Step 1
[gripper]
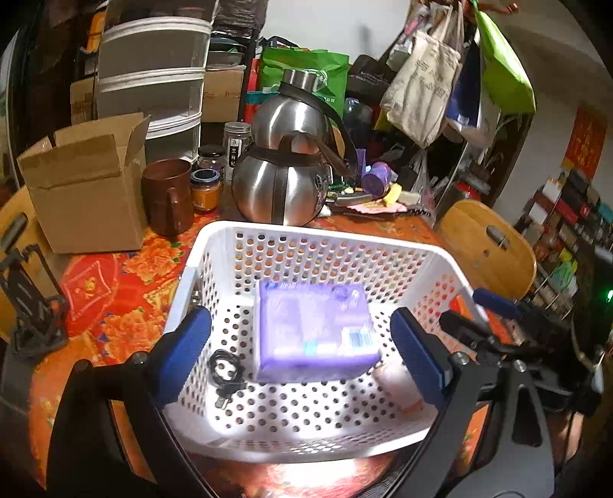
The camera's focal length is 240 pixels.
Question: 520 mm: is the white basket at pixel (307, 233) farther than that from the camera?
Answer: no

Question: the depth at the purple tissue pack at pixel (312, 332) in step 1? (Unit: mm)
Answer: I'd say 202 mm.

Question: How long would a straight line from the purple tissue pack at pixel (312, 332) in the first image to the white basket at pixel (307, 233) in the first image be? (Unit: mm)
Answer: Around 101 mm.

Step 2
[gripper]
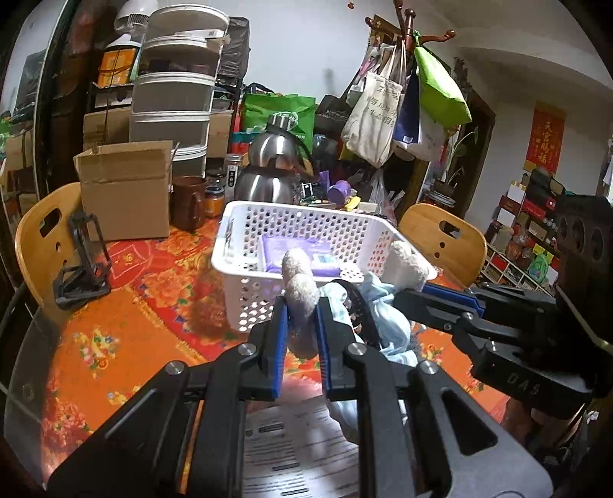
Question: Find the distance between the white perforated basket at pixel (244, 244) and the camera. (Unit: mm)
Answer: It's 430 mm away.

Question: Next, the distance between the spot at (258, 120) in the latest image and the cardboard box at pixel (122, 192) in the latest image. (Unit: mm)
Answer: Estimated: 870 mm.

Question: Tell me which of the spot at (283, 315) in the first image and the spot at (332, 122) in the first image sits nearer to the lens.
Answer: The spot at (283, 315) in the first image is closer.

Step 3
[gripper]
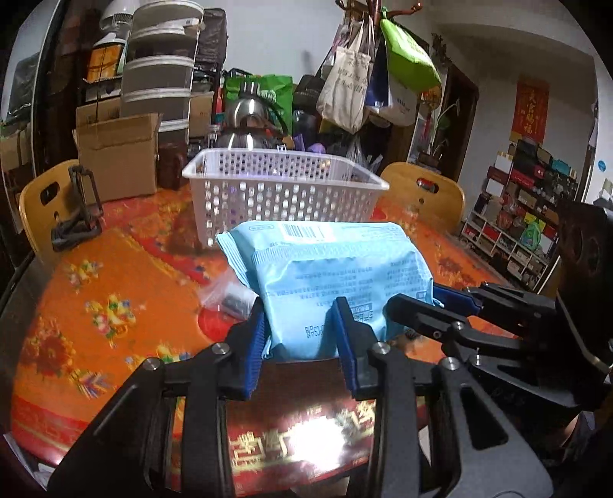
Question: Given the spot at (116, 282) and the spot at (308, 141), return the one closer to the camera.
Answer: The spot at (116, 282).

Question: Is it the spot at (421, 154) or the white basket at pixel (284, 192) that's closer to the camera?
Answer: The white basket at pixel (284, 192) is nearer.

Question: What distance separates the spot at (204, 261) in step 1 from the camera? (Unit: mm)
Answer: About 206 mm from the camera.

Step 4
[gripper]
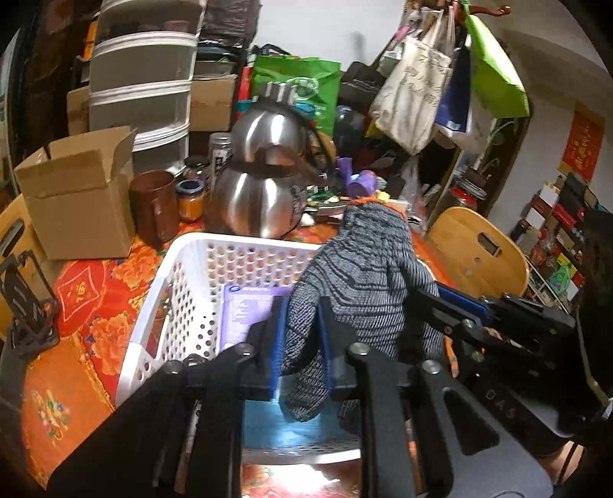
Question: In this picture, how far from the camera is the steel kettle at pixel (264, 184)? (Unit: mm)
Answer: It's 344 mm away.

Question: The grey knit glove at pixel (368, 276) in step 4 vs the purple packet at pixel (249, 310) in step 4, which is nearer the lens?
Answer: The grey knit glove is in front.

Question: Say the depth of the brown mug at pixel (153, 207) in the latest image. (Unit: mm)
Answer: Looks like 319 mm.

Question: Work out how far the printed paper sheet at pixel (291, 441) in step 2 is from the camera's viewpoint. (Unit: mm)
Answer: 158 mm, roughly.

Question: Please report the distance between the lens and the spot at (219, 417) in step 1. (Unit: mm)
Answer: Looks like 177 mm.

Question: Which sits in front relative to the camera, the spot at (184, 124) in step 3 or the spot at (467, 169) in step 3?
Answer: The nearer one is the spot at (184, 124) in step 3.

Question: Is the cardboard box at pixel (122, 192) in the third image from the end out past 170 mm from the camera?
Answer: yes

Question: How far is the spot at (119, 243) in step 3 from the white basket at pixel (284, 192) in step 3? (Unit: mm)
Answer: It's about 295 mm.

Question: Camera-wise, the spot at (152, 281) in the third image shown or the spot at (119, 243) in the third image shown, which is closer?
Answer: I'd say the spot at (152, 281) in the third image shown.

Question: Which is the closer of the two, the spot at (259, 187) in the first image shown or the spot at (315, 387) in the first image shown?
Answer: The spot at (315, 387) in the first image shown is nearer the lens.

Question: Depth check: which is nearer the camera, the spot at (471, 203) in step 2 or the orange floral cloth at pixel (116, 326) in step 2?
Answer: The orange floral cloth at pixel (116, 326) in step 2.

